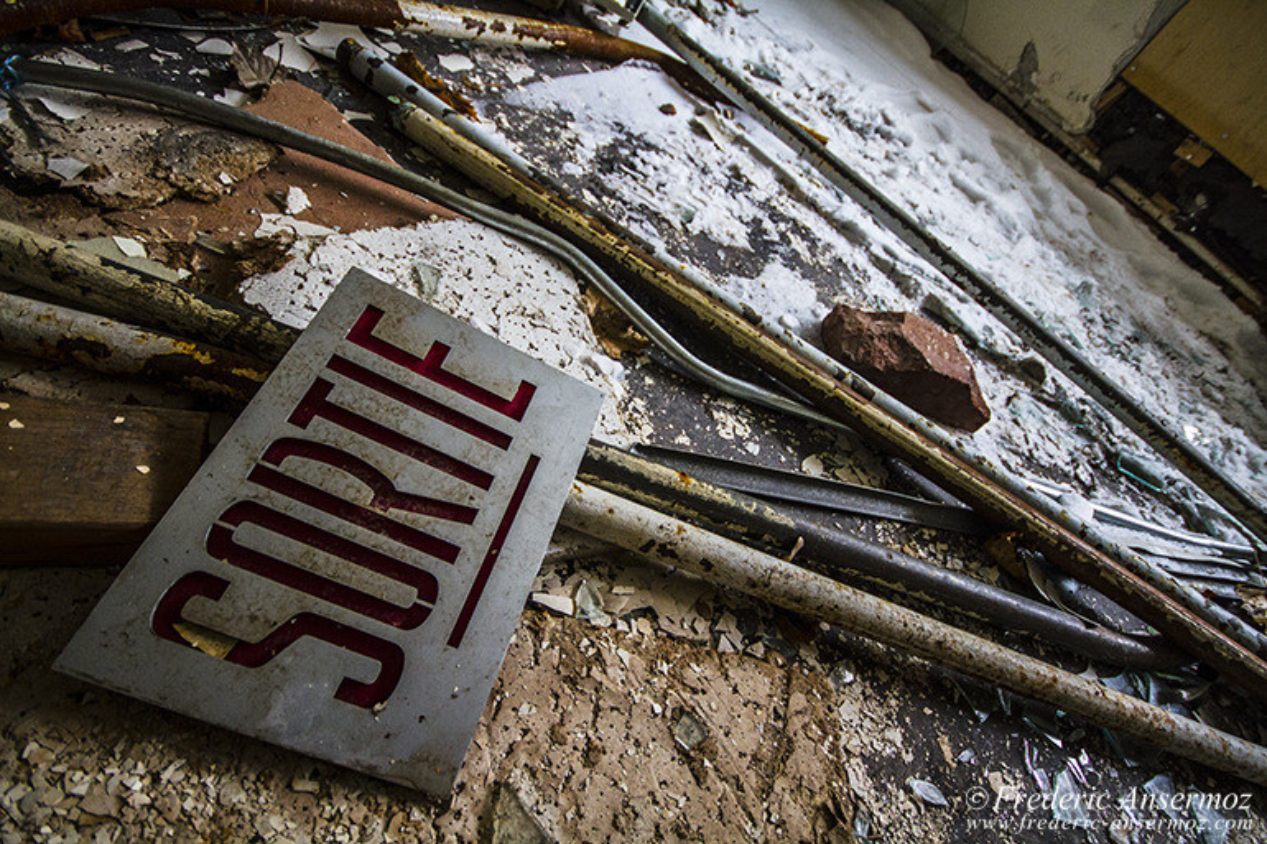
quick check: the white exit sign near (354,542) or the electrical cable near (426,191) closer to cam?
the white exit sign
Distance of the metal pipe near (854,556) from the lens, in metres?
0.526 m
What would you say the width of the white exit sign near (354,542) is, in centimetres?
26.0 cm
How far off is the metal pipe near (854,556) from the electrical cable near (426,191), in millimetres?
449 mm
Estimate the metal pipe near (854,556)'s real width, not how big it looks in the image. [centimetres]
2.8 cm
